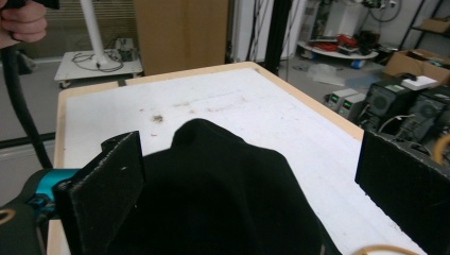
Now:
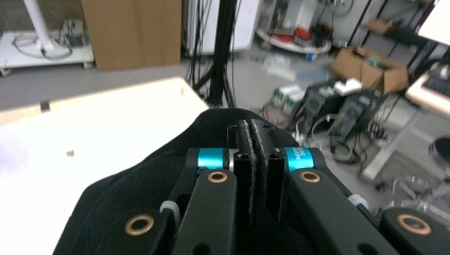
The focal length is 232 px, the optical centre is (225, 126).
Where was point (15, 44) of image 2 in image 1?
[74, 60]
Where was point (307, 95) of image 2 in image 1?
[370, 92]
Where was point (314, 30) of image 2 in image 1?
[358, 37]
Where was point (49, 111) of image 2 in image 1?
[126, 85]
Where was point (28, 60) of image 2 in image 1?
[85, 72]
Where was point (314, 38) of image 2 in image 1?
[360, 45]
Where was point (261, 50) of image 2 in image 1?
[303, 60]
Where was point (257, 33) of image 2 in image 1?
[298, 43]
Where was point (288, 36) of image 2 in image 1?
[331, 44]
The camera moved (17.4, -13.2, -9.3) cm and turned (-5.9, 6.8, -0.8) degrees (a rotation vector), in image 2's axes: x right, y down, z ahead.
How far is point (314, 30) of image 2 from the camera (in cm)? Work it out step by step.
Same point in image 1: (358, 37)
Lens distortion: small
With the camera's turn undone = (358, 37) rotated by (5.9, -6.8, 0.8) degrees = (330, 16)
Disparity in x = 330 − 314 = 16 px
Pixels from centre = 330 − 225 = 105 px
Depth = (focal length × move right − pixels from centre × move ahead) ÷ disparity = (232 × 17.4 − 105 × (-9.3)) ÷ 16 = (4036.8 − (-976.5)) ÷ 16 = 5013.3 ÷ 16 = 313.3 cm
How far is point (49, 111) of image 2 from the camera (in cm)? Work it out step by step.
Same point in image 1: (126, 85)
Lens distortion: small
With the camera's turn undone = (126, 85) rotated by (5.9, -6.8, 0.8) degrees = (89, 55)
Disparity in y = 55 − 111 = -56 px
Pixels from centre = 55 − 126 = -71 px
Depth = (focal length × move down − pixels from centre × move ahead) ÷ disparity = (232 × (-13.2) − (-71) × (-9.3)) ÷ (-56) = (-3062.4 − 660.3) ÷ (-56) = -3722.7 ÷ (-56) = 66.5 cm
